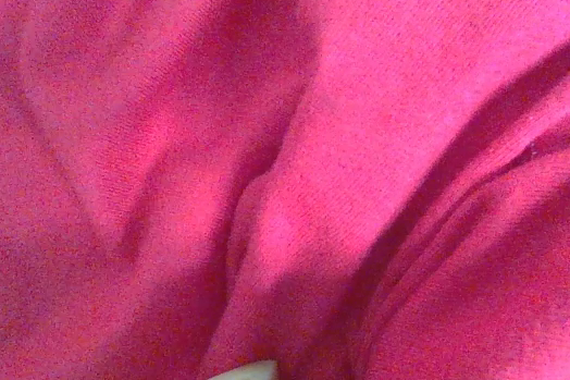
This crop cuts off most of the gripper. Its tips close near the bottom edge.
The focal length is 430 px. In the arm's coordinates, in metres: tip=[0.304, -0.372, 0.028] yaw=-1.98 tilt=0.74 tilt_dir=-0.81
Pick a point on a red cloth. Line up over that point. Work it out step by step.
Red cloth: pixel (329, 113)
Where the gripper would land: (325, 379)
Offset right in the picture: about -0.007 m
Offset up in the picture: about 0.049 m
Picture right, in the arm's axes = (cos(yaw), sin(yaw)) = (cos(-1.98), sin(-1.98)) = (-0.398, -0.917)
Picture up, in the arm's axes = (-sin(yaw), cos(yaw)) = (0.917, -0.398)
Move = offset right * picture right + offset up * picture up = -0.007 * (-0.398, -0.917) + 0.049 * (0.917, -0.398) = (0.048, -0.013) m
New position = tip + move = (0.304, -0.372) + (0.048, -0.013) = (0.352, -0.385) m
Length of the move = sqrt(0.048^2 + (-0.013)^2) = 0.050 m
Already lined up (within 0.02 m)? 0.050 >= 0.02, so no
